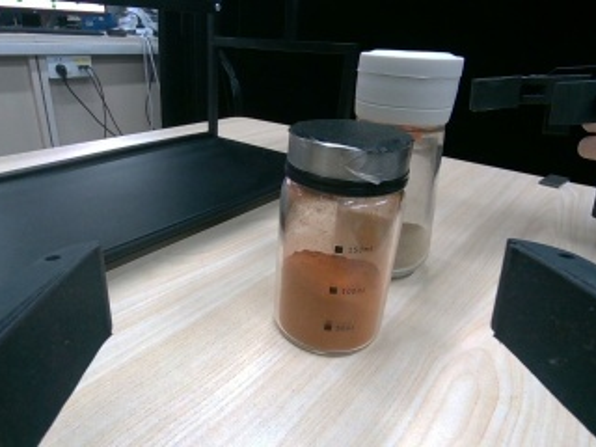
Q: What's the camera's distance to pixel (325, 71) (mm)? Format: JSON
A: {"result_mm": 1305}
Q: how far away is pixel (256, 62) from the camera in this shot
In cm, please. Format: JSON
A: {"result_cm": 145.8}
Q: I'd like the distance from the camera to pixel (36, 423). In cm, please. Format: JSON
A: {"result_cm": 6.3}
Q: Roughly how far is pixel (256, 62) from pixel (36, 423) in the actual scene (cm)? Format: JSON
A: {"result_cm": 152.9}
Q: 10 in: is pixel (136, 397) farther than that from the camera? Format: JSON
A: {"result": false}
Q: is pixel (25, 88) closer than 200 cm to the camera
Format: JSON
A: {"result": true}
